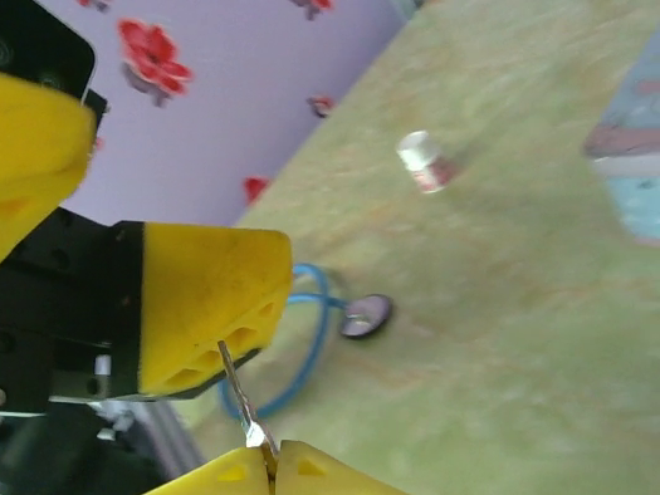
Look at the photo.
<question>Before the grasp: does the round disc fit within a 0.02 meters grip aperture?
[1] No
[2] Yes</question>
<answer>1</answer>
<question>What's the camera depth reading for the round disc?
[1] 0.583 meters
[2] 0.389 meters</question>
<answer>2</answer>
